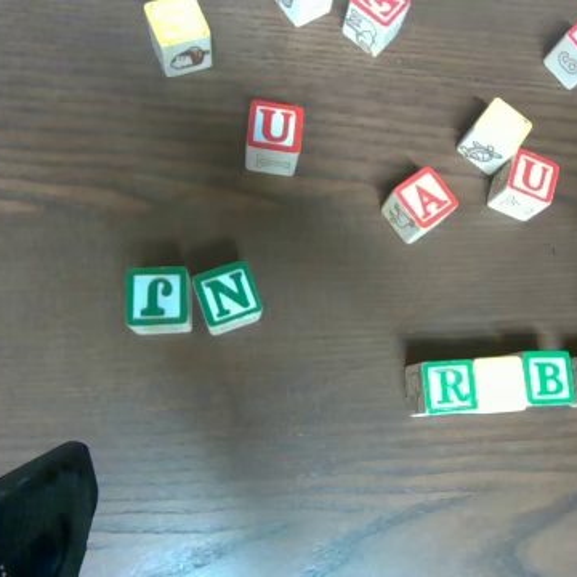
Hooking the yellow cube near [180, 31] and towing it leftward across the picture would take it which way, toward the centre or away from the centre?
away from the centre
Is the pixel column number of the yellow cube near [180, 31] higher than that of the image's centre column?
no
Which half, bottom or top, does the green cube near [157, 294] occupy after the frame is given a three-quarter turn anticlockwise?
top
